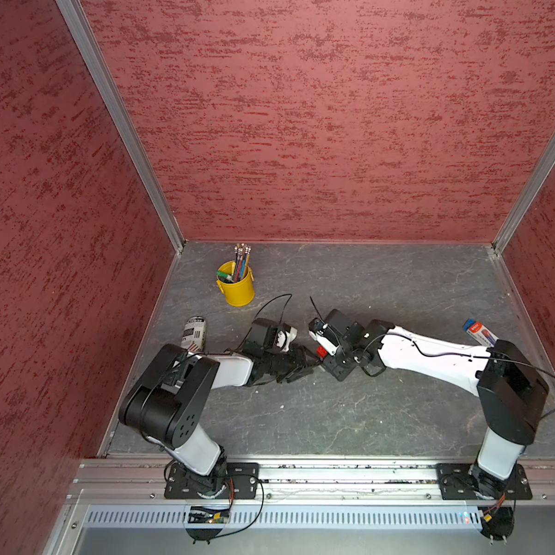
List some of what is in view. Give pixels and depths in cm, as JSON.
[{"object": "aluminium front rail", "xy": [334, 479], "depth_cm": 76.8}, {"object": "yellow pencil cup", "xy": [237, 292], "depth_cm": 101.0}, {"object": "perforated cable duct", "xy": [241, 518], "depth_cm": 71.7}, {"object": "coloured pencils in cup", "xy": [242, 252], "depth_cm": 97.0}]
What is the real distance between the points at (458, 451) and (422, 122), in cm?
84.3
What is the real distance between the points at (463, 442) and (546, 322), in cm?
47.2
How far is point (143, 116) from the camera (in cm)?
90.8
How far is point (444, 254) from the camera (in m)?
1.211
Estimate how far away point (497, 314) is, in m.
1.049
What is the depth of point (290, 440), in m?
0.813
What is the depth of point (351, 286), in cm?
111.6
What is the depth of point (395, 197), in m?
1.107
